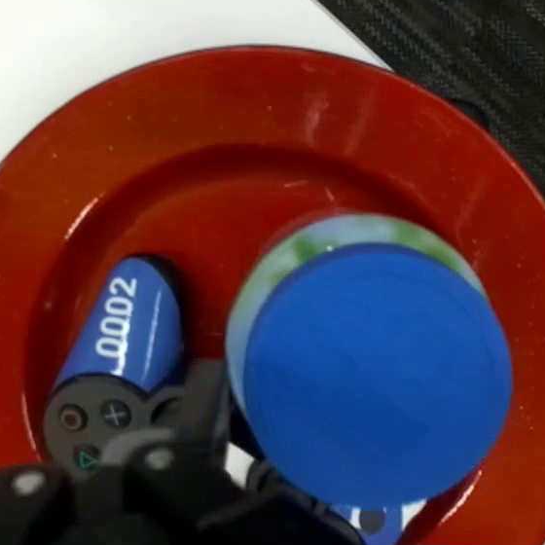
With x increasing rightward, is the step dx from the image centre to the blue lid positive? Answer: Yes.
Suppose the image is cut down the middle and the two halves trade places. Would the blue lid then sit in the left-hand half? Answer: Yes.
